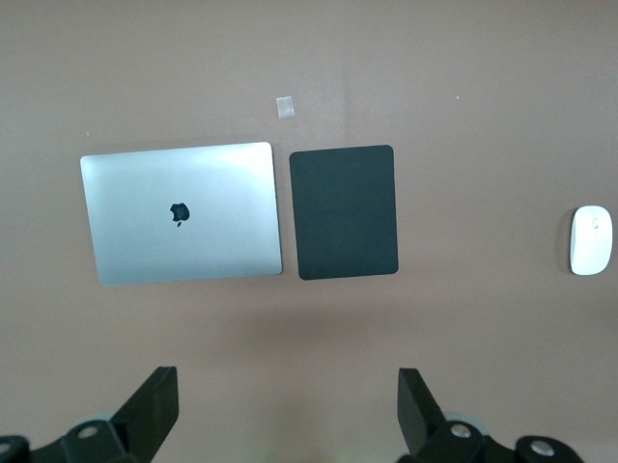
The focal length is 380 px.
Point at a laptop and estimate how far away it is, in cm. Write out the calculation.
Position in the image: (179, 214)
Opposite edges: (89, 222), (276, 207)
Size in pixels = √((276 − 89)² + (222 − 207)²) = 188 px
True size ≈ 30.3 cm
Distance from the camera = focal length × true size / size in pixels = 380 × 30.3 / 188 = 61.2 cm
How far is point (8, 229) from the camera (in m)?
0.609
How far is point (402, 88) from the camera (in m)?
0.568
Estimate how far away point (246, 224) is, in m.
0.592
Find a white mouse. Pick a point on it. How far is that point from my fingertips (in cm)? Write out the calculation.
Where the fingertips would meet: at (288, 377), depth ≈ 16.4 cm
White mouse: at (591, 231), depth ≈ 58.4 cm
Forward = object depth − fingertip depth = 58.4 − 16.4 = 42.0 cm
Right of the fingertips ≈ 45.1 cm
Down from the fingertips ≈ -6.8 cm
Straight-line distance = √(forward² + right² + down²) = √(42.0² + 45.1² + (-6.8)²) = 62.0 cm
